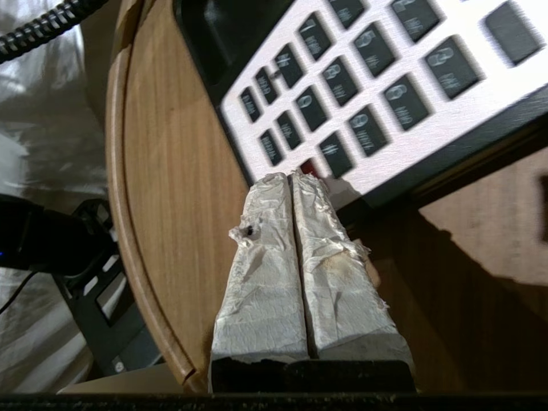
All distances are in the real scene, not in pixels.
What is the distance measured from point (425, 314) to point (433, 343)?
0.038ft

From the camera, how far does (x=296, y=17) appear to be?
139 mm

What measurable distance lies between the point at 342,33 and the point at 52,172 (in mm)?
540

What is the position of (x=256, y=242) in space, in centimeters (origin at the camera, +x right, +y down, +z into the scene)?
(-0.5, 0.9, 8.8)

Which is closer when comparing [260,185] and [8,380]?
[260,185]

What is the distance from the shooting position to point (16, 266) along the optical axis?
418 millimetres

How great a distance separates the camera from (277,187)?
0.341 ft

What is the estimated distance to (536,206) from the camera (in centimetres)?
12.5

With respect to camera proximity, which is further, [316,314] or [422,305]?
[422,305]

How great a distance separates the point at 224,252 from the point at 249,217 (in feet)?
0.464

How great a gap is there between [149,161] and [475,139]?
236mm

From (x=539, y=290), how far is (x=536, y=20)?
0.285 feet

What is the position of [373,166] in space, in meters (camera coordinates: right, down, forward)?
(0.033, -0.013, 0.123)

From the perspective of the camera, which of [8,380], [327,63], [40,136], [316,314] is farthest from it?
[8,380]

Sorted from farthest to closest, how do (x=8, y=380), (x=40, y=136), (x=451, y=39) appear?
(x=8, y=380), (x=40, y=136), (x=451, y=39)

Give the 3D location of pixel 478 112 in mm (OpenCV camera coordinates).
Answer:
(54, -25, 100)

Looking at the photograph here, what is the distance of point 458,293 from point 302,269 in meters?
0.088

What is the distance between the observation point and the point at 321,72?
0.438ft

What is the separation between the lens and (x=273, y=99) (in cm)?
15.2

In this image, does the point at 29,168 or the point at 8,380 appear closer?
the point at 29,168

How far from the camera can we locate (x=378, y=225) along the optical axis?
0.159 metres

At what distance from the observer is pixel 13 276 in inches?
23.35

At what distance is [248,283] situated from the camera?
79 mm
